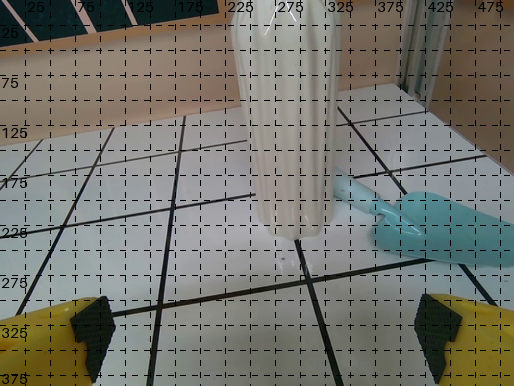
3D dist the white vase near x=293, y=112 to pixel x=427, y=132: 231 mm.
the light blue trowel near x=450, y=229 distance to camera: 216 mm.
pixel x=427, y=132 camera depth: 336 mm.
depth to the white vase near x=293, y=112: 173 mm.
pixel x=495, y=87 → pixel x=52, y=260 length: 459 mm.
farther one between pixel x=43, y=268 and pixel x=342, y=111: Pixel x=342, y=111.
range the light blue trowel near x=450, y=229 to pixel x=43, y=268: 305 mm.
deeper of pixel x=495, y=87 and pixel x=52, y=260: Pixel x=495, y=87.
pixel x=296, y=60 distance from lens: 156 mm.
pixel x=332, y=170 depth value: 218 mm.
